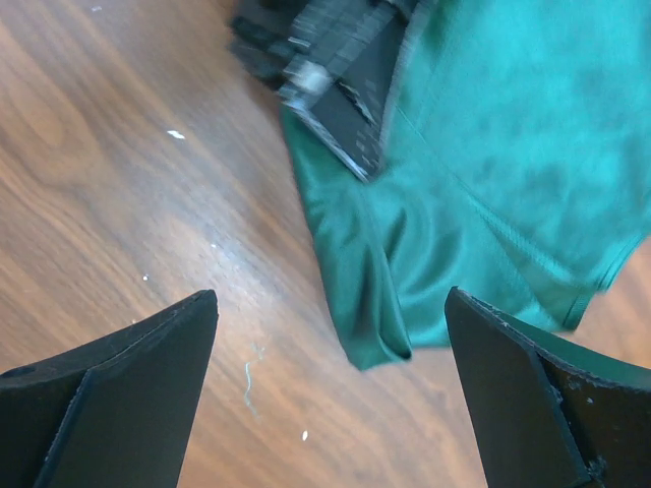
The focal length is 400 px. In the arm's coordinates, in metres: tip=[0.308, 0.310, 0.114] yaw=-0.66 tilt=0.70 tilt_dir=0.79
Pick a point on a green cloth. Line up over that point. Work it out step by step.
Green cloth: at (510, 198)
Going straight down, the gripper lands at: (314, 251)
Offset right in the image ≈ 0.123 m
Offset up in the image ≈ 0.031 m
Image right, in the arm's axes = (cos(yaw), sin(yaw)) = (cos(-0.66), sin(-0.66)) = (0.790, -0.613)
Image up, in the arm's axes = (-sin(yaw), cos(yaw)) = (0.613, 0.790)
Move = offset right × image right + offset up × image up = 0.123 × (0.790, -0.613) + 0.031 × (0.613, 0.790) = (0.116, -0.051) m
Goal = tip + move = (0.308, 0.310) + (0.116, -0.051) = (0.424, 0.259) m
Length of the move = √(0.116² + (-0.051)²) = 0.127 m
Lined up before moving (within 0.02 m)? 0.127 ≥ 0.02, so no
